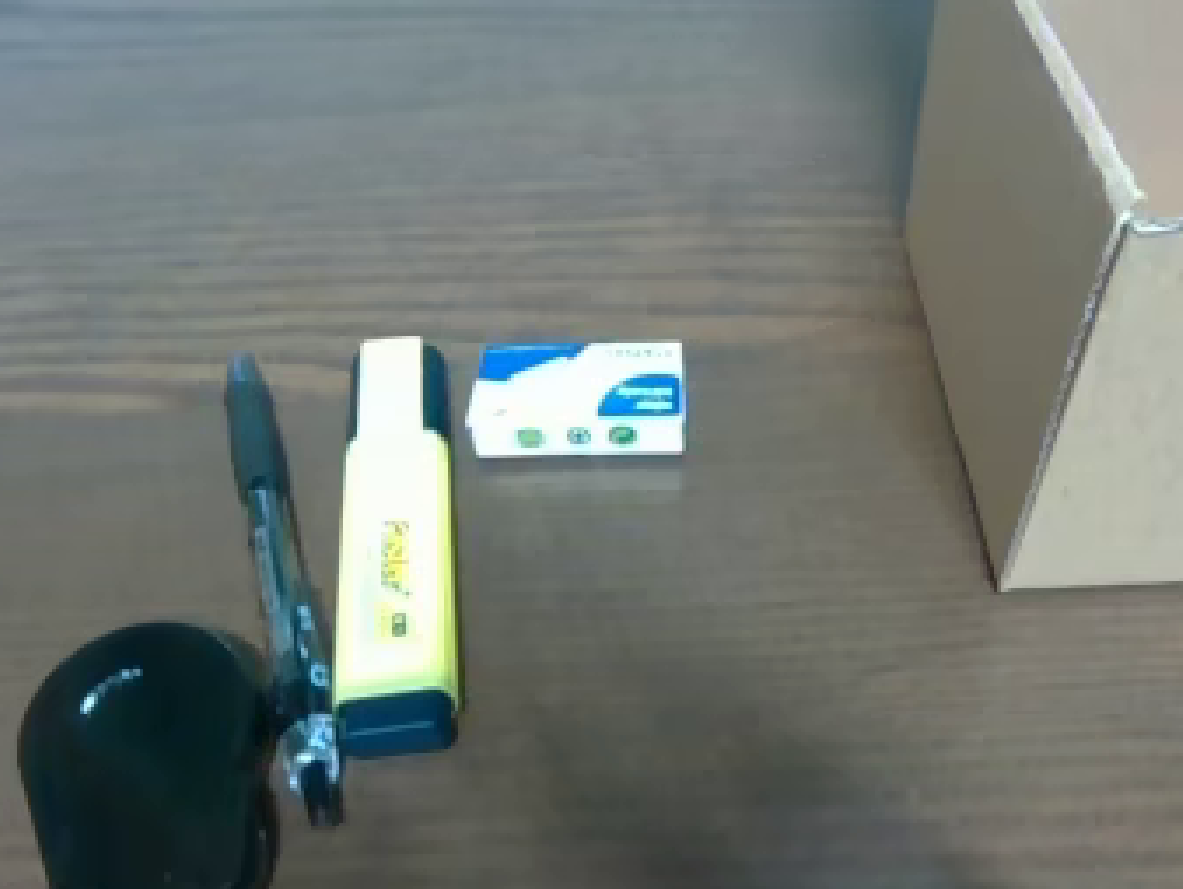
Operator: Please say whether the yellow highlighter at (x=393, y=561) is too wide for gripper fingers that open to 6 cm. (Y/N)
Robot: N
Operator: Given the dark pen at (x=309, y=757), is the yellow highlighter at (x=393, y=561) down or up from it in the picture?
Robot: Up
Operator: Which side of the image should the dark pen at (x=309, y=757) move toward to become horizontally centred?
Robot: Right
